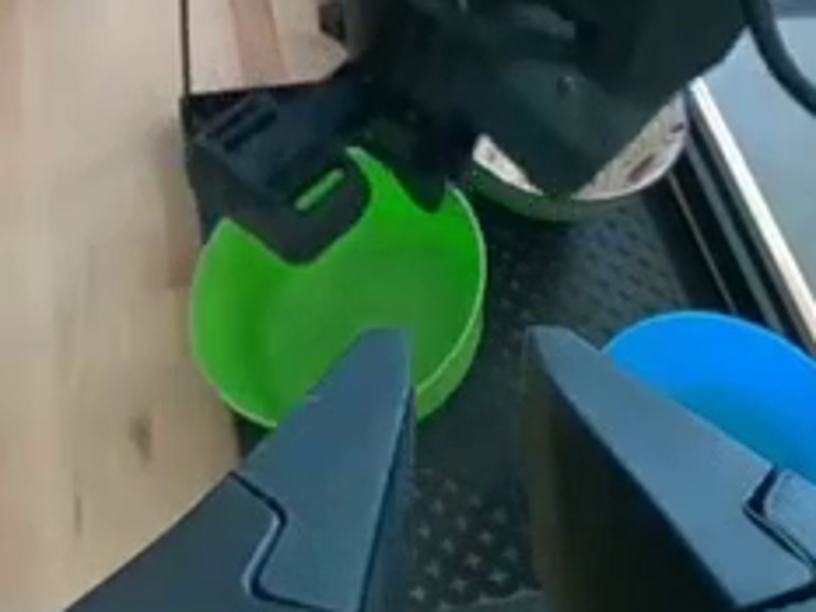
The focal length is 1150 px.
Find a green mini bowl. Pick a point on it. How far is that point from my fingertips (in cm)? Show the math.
Where the fingertips would meet: pixel (494, 392), depth ≈ 10.9 cm
Green mini bowl: pixel (285, 312), depth ≈ 48.0 cm
Ahead = object depth - fingertip depth = 48.0 - 10.9 = 37.1 cm
Right of the fingertips ≈ -5.2 cm
Down from the fingertips ≈ 3.0 cm
Straight-line distance = √(ahead² + right² + down²) = √(37.1² + (-5.2)² + 3.0²) = 37.6 cm
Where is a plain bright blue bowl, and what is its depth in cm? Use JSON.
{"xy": [705, 358], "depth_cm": 45.5}
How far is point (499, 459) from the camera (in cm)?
47.3
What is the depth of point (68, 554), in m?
0.43
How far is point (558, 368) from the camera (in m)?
0.10
